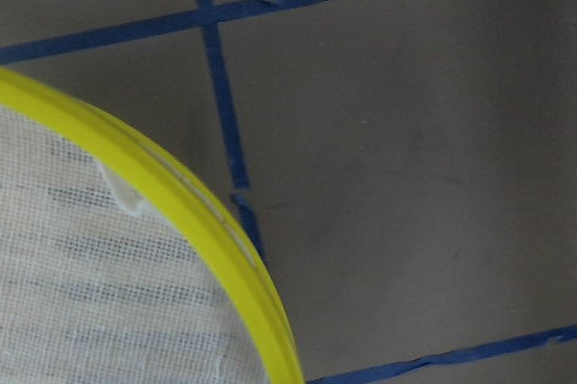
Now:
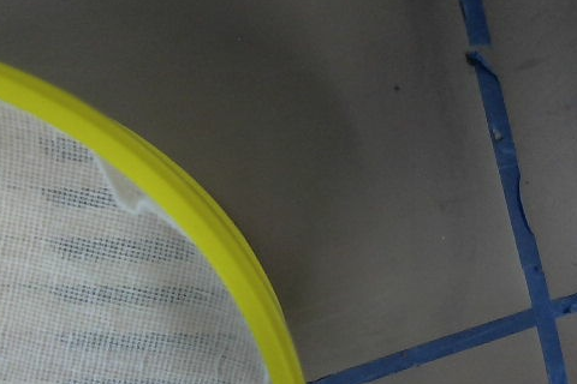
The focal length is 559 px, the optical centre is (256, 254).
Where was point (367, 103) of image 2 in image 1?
hidden
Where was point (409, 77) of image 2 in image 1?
hidden
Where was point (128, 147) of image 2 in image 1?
moved
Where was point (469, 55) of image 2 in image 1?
[231, 196]
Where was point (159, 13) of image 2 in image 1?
hidden
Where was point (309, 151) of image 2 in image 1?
hidden
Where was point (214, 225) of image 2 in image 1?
moved
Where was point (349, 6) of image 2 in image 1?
hidden
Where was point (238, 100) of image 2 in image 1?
hidden
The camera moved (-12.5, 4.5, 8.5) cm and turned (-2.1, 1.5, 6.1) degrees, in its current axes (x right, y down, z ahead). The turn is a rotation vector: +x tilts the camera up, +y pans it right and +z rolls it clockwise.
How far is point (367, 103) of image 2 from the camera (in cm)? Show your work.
Match in image 1: hidden, so can't triangulate
Estimated depth ~ 25.5 cm
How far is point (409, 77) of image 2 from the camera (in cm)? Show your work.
Match in image 1: hidden, so can't triangulate
Estimated depth ~ 25.5 cm
